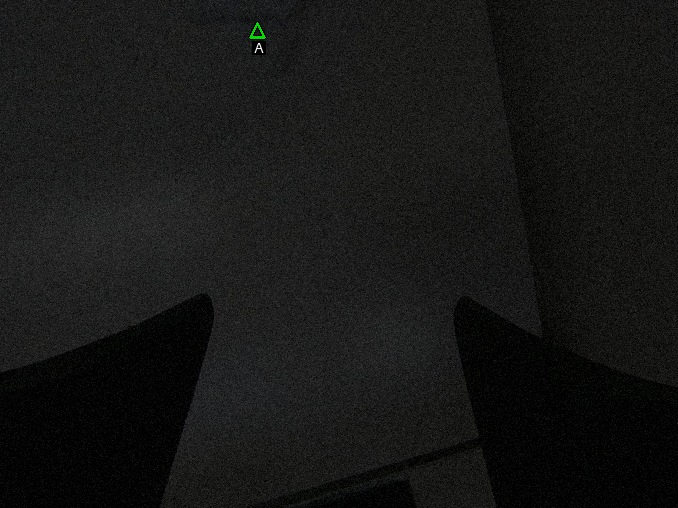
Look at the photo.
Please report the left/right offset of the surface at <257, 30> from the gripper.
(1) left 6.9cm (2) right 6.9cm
(1)
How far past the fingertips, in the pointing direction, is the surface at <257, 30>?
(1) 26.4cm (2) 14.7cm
(1)
